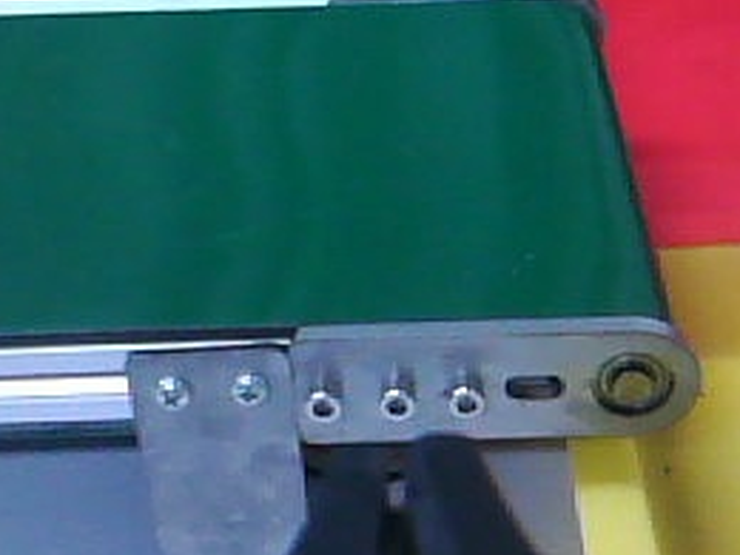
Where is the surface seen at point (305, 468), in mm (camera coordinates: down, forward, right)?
(42, 311, -14)

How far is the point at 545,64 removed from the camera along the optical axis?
1.223 ft

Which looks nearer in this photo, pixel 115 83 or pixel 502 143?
pixel 502 143

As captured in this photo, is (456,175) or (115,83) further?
(115,83)

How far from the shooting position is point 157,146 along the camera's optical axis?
350 millimetres

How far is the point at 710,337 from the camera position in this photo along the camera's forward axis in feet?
1.227

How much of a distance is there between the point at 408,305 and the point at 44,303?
78mm

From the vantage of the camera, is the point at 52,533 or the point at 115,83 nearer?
the point at 52,533

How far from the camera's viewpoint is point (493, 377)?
0.284m

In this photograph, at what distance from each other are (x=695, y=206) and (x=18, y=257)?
8.49 inches

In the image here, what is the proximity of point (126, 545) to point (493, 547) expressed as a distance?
263 mm

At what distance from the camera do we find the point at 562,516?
0.332 metres

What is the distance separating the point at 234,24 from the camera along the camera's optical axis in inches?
15.77

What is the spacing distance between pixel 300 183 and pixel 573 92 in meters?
0.079

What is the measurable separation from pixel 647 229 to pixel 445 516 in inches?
8.69

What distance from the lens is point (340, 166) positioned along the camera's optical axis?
1.107ft

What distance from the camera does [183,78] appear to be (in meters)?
0.377

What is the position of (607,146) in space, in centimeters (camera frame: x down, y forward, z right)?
(-3.2, 33.6, 5.8)

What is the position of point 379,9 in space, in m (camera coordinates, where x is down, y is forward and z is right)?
(-0.078, 0.402, 0.003)

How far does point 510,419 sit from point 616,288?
0.035m

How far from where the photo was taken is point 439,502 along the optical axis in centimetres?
10.1
